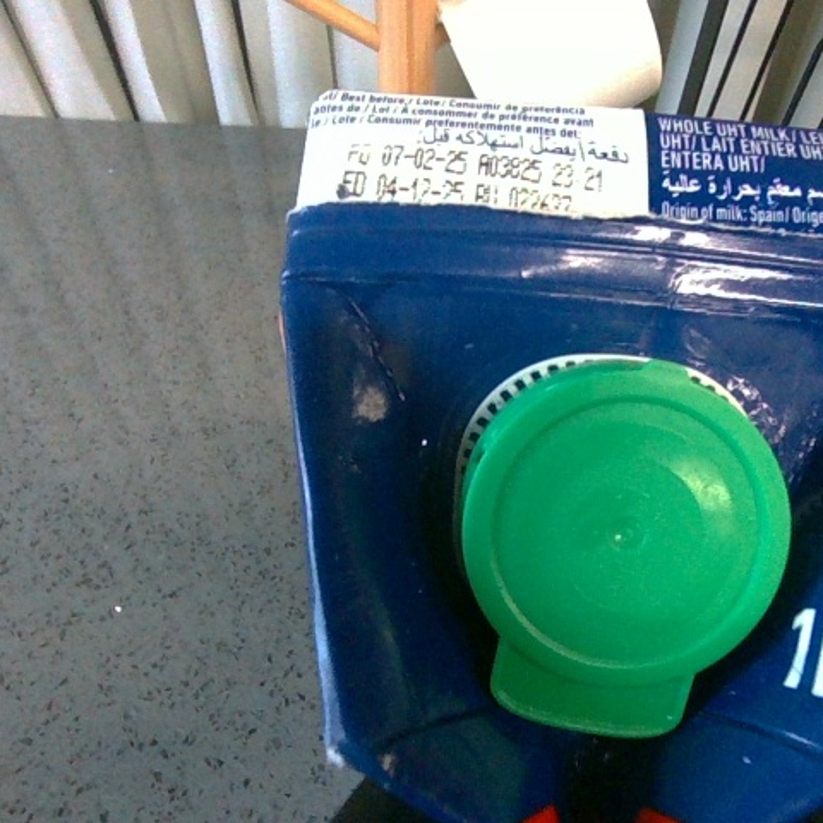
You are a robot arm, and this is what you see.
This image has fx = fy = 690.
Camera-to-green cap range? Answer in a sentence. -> Measured from the camera, the green cap is 6.4 centimetres away.
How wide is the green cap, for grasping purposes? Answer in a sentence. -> A grasp on the green cap requires a jaw opening of about 3.0 centimetres.
